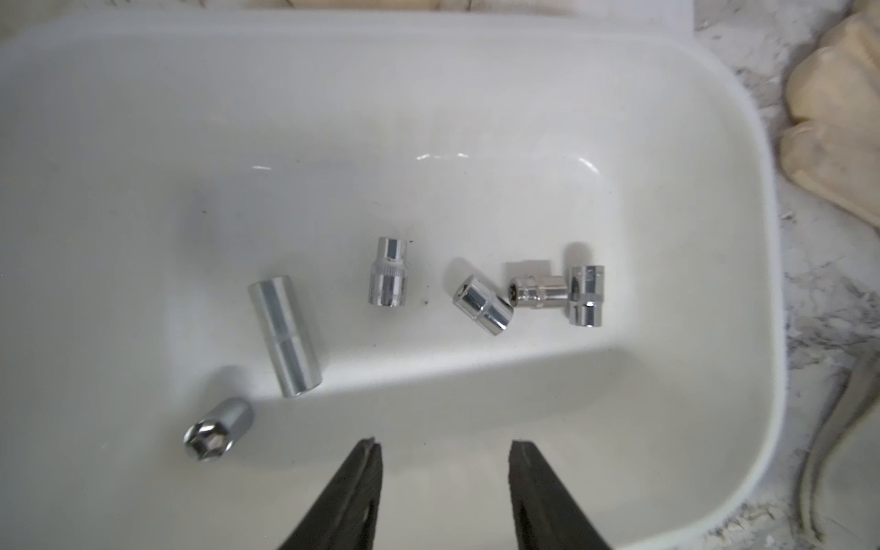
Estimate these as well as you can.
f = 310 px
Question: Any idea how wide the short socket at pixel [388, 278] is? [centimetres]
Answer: 1.6 cm

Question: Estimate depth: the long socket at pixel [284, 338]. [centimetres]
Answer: 13.4 cm

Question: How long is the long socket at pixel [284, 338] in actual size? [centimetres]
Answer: 4.9 cm

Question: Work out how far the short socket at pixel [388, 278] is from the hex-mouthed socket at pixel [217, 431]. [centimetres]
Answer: 9.4 cm

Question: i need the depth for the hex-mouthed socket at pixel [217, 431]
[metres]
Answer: 0.131 m

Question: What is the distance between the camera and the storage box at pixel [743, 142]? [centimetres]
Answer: 10.8 cm

